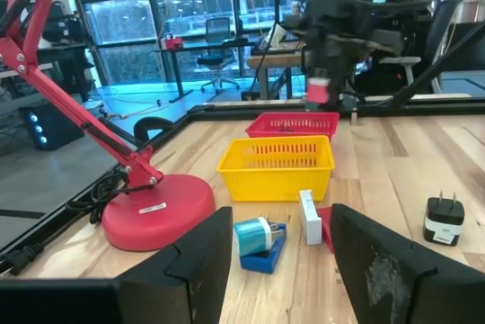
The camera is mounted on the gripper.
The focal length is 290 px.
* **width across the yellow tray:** 15.3 cm.
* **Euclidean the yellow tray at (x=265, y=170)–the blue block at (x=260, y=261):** 11.9 cm.
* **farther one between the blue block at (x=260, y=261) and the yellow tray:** The yellow tray.
